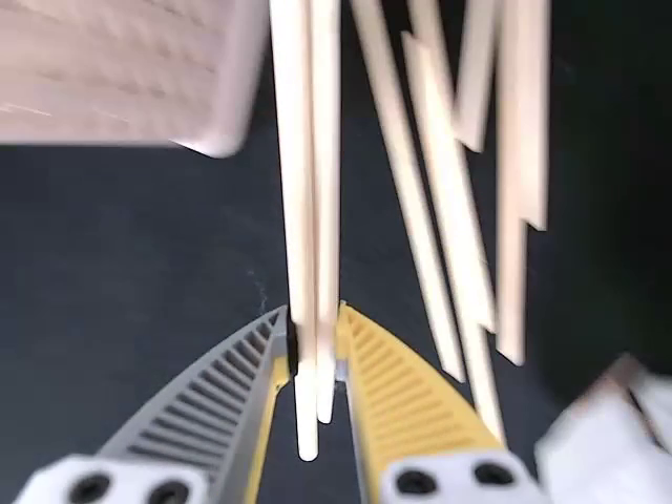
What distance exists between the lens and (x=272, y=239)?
26.9 centimetres

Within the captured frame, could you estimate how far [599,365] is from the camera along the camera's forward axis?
210 mm

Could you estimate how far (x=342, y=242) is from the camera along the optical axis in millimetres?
251

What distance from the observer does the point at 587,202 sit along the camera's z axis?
0.665 feet

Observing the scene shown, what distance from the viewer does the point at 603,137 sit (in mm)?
197

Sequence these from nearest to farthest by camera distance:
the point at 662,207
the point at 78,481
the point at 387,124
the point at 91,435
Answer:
the point at 78,481 < the point at 662,207 < the point at 387,124 < the point at 91,435

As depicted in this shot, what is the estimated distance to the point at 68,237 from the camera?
1.097 feet

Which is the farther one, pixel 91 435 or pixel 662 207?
pixel 91 435

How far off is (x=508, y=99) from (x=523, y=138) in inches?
0.71

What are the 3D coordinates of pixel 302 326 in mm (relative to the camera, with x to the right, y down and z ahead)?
(-6, 21, 126)

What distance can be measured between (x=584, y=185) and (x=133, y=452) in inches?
7.74

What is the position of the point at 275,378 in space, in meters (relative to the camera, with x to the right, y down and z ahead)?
(-0.012, 0.031, 0.113)

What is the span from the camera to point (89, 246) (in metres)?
0.328

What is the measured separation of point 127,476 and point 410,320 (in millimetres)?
185

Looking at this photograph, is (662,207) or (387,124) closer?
(662,207)

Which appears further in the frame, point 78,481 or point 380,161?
point 380,161

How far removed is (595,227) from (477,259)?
5.0 centimetres

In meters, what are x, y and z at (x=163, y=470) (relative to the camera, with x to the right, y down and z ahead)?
(-0.024, 0.034, 0.073)

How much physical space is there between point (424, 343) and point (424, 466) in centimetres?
17.0

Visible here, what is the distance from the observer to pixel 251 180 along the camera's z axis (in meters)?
0.268

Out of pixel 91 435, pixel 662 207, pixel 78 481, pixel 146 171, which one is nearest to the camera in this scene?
pixel 78 481

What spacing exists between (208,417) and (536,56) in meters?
0.194

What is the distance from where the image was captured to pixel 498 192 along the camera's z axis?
0.217 m
